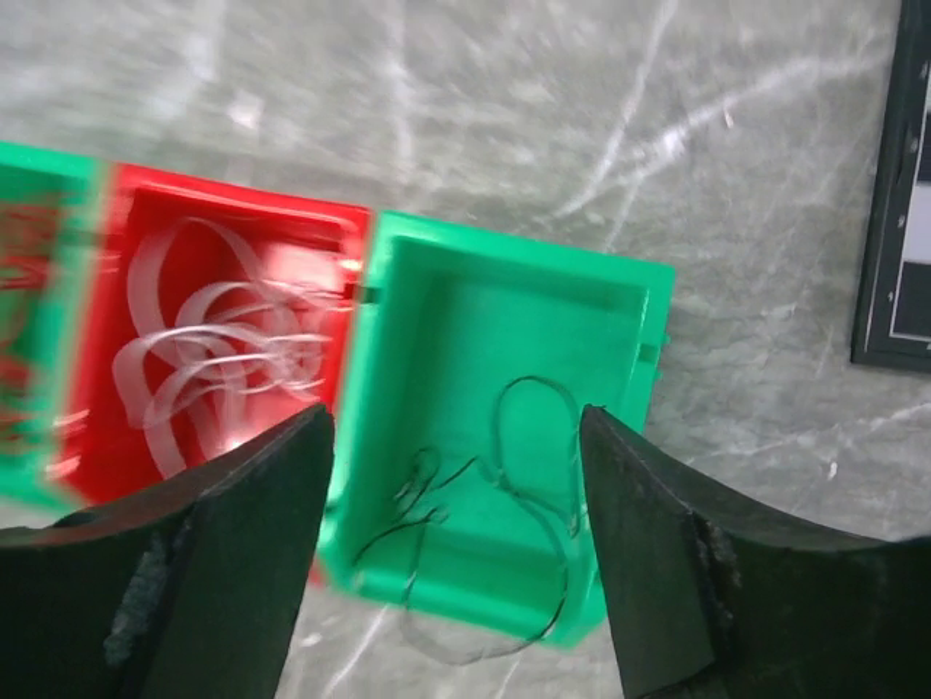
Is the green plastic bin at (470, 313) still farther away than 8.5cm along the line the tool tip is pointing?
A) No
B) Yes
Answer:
B) Yes
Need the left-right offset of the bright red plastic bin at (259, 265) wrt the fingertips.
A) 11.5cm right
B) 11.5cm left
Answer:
B) 11.5cm left
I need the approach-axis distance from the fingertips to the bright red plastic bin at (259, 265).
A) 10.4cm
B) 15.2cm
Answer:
B) 15.2cm
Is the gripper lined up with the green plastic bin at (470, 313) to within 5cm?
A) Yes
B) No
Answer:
B) No
